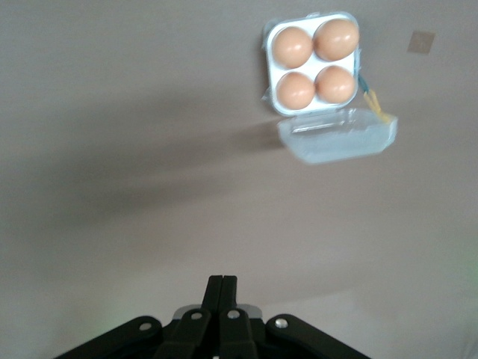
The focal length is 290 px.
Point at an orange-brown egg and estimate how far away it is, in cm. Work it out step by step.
Position in the image: (334, 81)
Edges: (315, 84), (355, 84)
Apparent size = 355 - 315 = 40 px
Actual size ≈ 4.2 cm
Depth = focal length × actual size / apparent size = 290 × 4.2 / 40 = 30.4 cm
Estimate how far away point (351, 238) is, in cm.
47.8
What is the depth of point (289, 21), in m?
0.30
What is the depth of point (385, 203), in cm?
45.4
